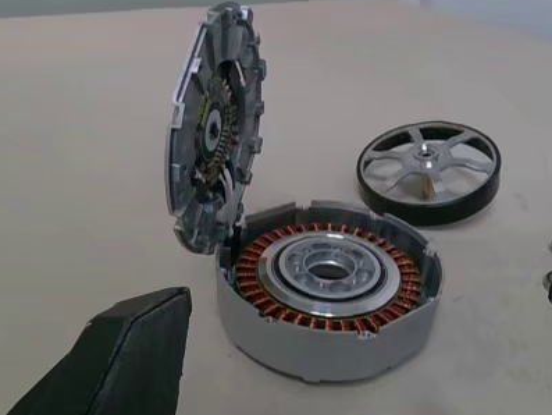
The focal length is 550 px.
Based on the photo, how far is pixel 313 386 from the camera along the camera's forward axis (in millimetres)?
178

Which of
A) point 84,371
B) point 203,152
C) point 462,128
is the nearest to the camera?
point 84,371

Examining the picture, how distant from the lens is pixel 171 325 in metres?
0.094

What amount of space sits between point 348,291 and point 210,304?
2.36 inches

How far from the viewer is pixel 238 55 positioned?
0.170 metres

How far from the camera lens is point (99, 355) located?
71 mm

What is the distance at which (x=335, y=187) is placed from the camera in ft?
0.984

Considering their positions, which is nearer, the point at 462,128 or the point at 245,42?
the point at 245,42

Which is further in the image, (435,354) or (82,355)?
(435,354)

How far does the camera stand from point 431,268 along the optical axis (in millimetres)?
193

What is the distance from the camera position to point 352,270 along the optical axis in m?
0.191

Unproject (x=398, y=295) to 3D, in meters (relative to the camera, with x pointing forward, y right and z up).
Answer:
(0.178, 0.041, -0.029)

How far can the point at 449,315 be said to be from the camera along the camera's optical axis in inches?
8.28

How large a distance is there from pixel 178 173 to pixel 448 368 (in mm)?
117

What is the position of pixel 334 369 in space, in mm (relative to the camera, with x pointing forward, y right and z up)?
(169, 18, -51)

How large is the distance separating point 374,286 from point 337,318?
0.068ft

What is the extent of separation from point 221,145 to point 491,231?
0.154m

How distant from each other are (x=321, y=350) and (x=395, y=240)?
62 millimetres

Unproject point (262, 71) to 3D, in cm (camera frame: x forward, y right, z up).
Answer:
(19.4, -0.4, 4.7)

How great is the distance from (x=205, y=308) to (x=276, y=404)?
0.053m

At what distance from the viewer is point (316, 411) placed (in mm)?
168

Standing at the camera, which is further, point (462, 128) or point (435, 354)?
point (462, 128)

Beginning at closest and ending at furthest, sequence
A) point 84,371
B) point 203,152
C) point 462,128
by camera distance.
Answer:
1. point 84,371
2. point 203,152
3. point 462,128
